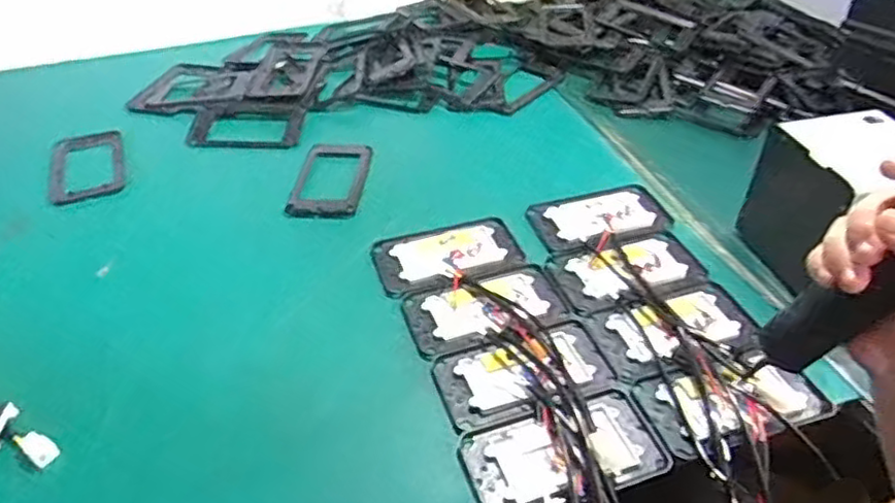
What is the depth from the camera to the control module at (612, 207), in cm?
78.1
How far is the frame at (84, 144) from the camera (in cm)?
91.7
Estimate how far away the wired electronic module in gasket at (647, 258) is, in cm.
71.5
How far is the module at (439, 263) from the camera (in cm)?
74.0
